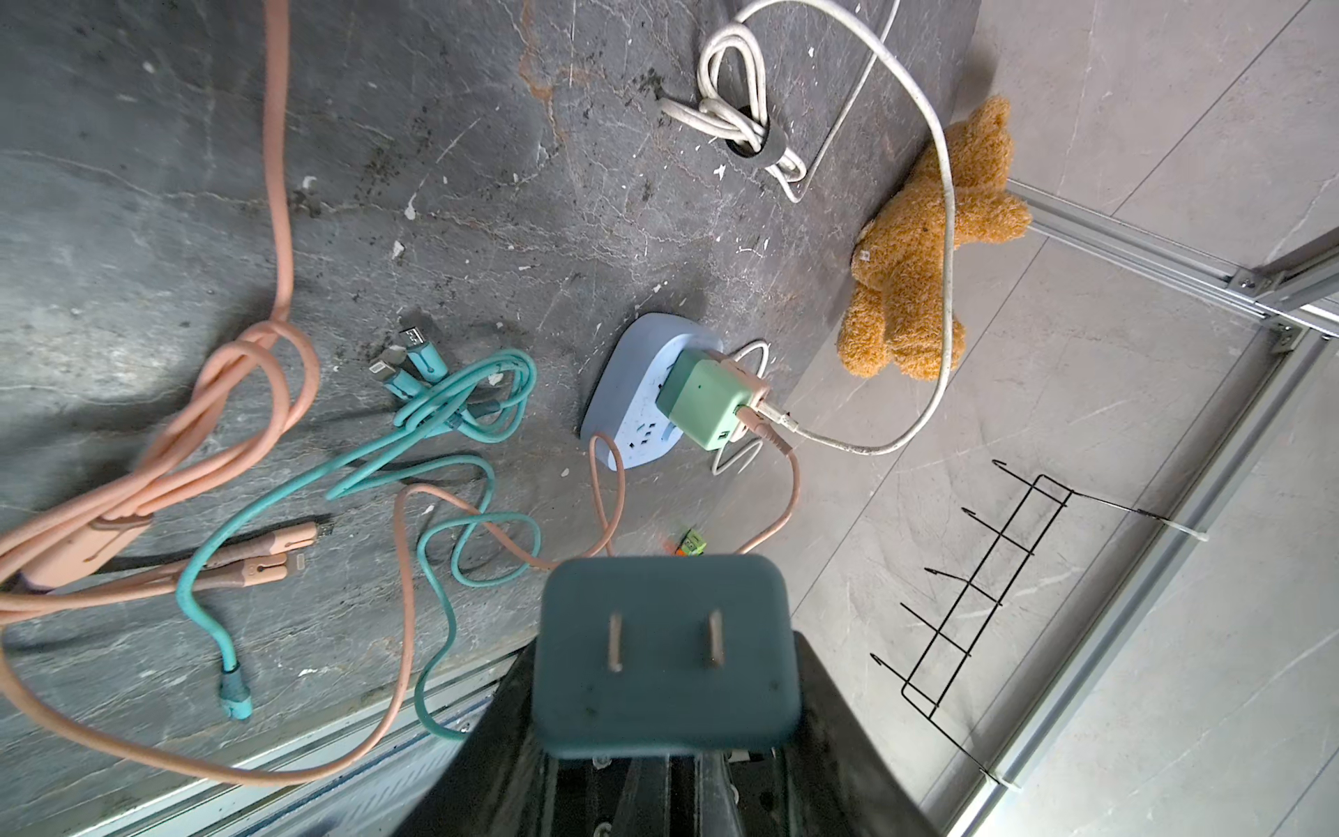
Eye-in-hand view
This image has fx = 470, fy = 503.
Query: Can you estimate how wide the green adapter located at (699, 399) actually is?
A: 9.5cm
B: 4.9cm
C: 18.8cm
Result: B: 4.9cm
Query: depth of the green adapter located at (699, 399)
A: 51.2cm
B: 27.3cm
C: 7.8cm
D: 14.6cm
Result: B: 27.3cm
